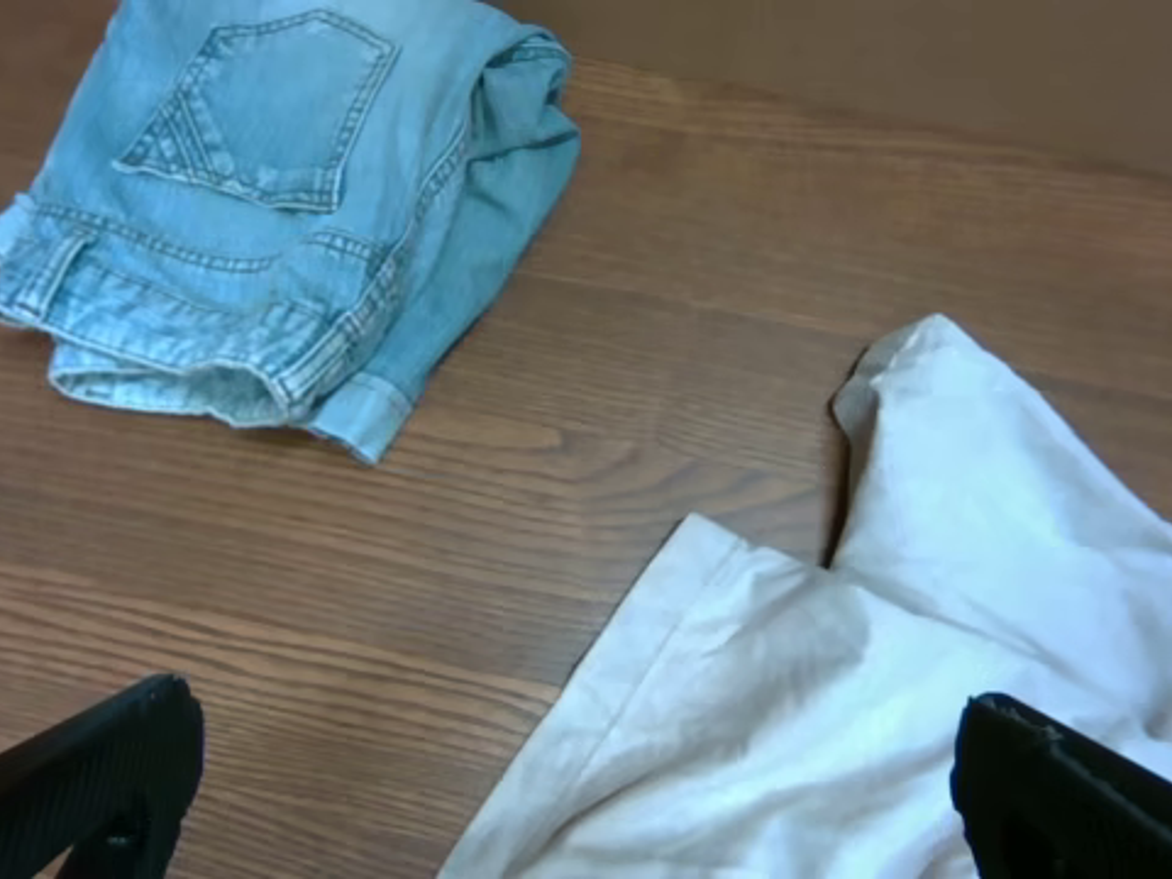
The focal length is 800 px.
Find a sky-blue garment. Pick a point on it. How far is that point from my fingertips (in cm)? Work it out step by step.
Where the fingertips would meet: pixel (576, 722), depth ≈ 9.5 cm
Sky-blue garment: pixel (257, 242), depth ≈ 39.1 cm
Forward = object depth - fingertip depth = 39.1 - 9.5 = 29.6 cm
Right of the fingertips ≈ -16.0 cm
Down from the fingertips ≈ -13.2 cm
Straight-line distance = √(forward² + right² + down²) = √(29.6² + (-16.0)² + (-13.2)²) = 36.1 cm
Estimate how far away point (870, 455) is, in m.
0.383
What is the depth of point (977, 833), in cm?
9.0
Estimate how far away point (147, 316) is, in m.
0.361
